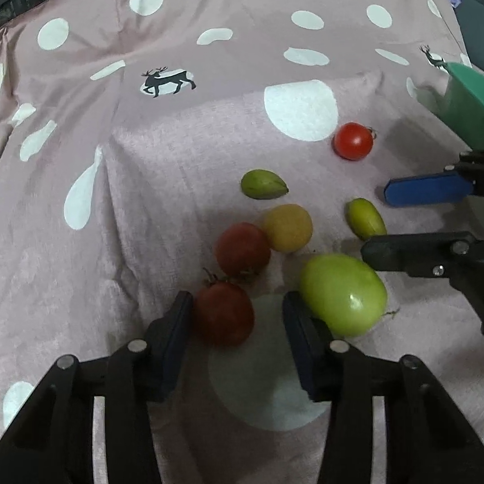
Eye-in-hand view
If the photo were read like a map with north at the top, which of the yellow-orange fruit located at 287,228 or the bright red tomato located at 352,141 would be further north? -> the bright red tomato
If a sheet slid horizontally across the camera's lens and covered the big green tomato located at 342,294 before the dark red tomato located at 224,313, which side did it come in from, left or right? -> right
Looking from the camera, should the label 'the bright red tomato located at 352,141 is on the right of the dark red tomato located at 224,313' be rejected? -> no
Using top-left origin pixel coordinates, which of the dark red tomato located at 224,313 or the yellow-orange fruit located at 287,228 has the maximum vertical coordinate? -> the dark red tomato
